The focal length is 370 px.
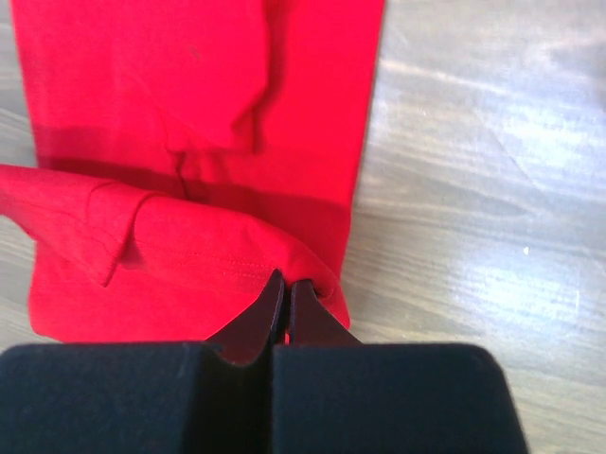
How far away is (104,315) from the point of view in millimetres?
263

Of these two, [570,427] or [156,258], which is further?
[570,427]

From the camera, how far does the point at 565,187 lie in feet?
0.587

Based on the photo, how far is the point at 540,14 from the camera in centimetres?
16.3

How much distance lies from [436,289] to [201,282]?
12.9cm

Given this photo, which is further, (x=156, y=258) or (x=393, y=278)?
(x=393, y=278)

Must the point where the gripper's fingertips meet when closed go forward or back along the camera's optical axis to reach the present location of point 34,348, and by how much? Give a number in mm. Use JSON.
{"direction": "back", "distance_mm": 115}

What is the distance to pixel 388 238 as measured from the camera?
21.1 centimetres

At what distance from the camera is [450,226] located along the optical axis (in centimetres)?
19.9

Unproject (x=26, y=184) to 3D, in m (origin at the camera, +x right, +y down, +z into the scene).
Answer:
(-0.142, -0.023, 0.188)

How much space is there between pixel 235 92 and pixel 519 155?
0.148 m

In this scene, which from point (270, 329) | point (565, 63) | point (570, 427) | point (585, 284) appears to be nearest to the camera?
point (270, 329)

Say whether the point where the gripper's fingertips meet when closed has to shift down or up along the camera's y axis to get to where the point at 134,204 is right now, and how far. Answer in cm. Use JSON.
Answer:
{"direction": "up", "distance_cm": 3.1}

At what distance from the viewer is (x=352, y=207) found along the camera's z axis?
0.212 meters

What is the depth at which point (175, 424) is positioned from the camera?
0.032 m

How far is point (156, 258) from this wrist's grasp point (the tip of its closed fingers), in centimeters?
6.9

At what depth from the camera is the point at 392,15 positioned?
17.9cm

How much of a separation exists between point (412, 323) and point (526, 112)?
128 mm

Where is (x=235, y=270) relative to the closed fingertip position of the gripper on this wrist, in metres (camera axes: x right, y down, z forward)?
(-0.025, -0.001, 0.018)

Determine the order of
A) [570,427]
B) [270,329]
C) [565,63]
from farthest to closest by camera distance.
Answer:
[570,427], [565,63], [270,329]

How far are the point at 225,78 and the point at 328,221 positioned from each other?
96 mm

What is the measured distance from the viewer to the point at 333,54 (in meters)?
0.189

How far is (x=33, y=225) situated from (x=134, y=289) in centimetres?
7.7

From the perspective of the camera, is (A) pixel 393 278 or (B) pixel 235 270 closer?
(B) pixel 235 270

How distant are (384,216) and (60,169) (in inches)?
8.42

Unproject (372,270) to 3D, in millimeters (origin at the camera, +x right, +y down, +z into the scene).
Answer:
(39, 25, 219)

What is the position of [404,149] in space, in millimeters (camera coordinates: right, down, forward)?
(52, -42, 195)
